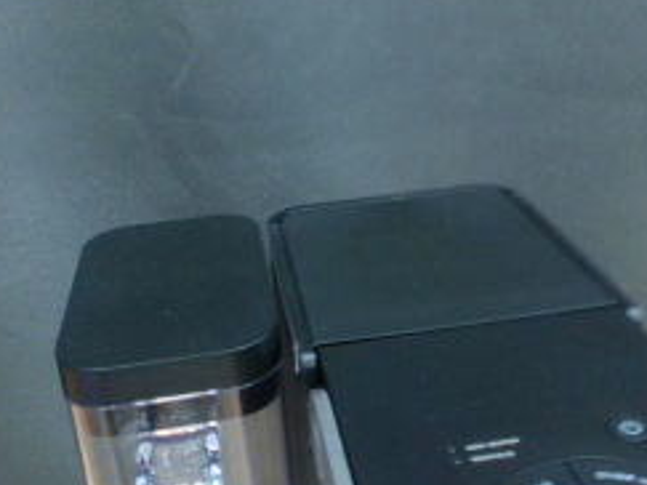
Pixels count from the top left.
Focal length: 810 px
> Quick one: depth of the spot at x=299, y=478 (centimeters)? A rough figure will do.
Approx. 31 cm.
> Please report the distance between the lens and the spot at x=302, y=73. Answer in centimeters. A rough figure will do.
Approx. 45 cm.
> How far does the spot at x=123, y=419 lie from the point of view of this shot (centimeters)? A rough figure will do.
Approx. 28 cm.
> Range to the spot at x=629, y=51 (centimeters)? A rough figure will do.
Approx. 45 cm.
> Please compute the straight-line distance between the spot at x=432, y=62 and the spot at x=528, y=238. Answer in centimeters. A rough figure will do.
Approx. 16 cm.
